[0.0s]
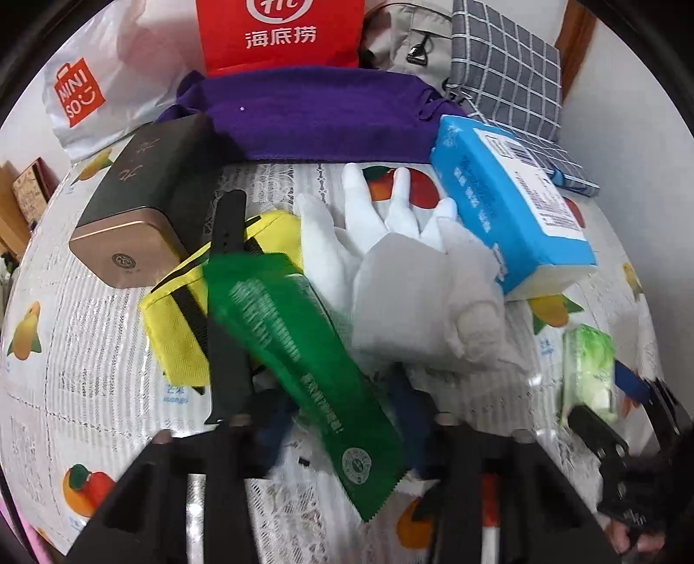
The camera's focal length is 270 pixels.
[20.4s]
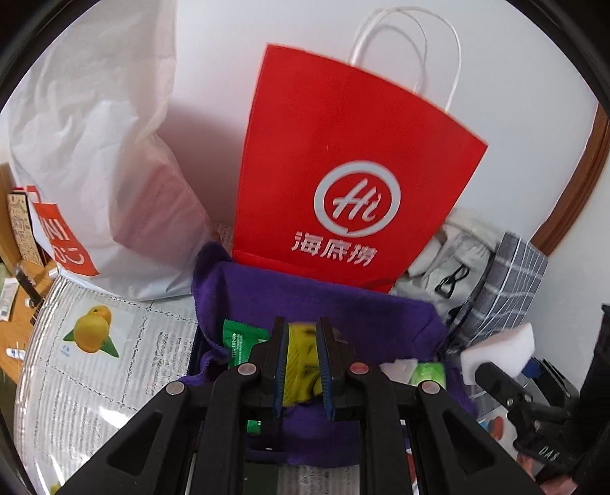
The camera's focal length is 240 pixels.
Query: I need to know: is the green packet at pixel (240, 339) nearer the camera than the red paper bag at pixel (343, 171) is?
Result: No
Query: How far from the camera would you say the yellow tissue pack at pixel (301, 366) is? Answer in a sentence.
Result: Along the camera's viewing axis, the yellow tissue pack at pixel (301, 366) is 201 mm out.
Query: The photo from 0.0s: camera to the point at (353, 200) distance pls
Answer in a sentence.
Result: In camera coordinates, the point at (353, 200) has a depth of 178 mm.
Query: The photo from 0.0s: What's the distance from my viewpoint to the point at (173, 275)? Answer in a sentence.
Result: In camera coordinates, the point at (173, 275) has a depth of 127 mm.
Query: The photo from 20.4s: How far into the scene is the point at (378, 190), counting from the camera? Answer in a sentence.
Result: The distance between the lens and the point at (378, 190) is 204 mm.
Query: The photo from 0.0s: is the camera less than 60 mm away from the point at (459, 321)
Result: No
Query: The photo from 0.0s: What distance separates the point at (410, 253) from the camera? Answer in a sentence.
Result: As far as I can tell, the point at (410, 253) is 110 mm from the camera.
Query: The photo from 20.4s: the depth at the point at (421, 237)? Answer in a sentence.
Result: As far as I can tell, the point at (421, 237) is 248 mm from the camera.
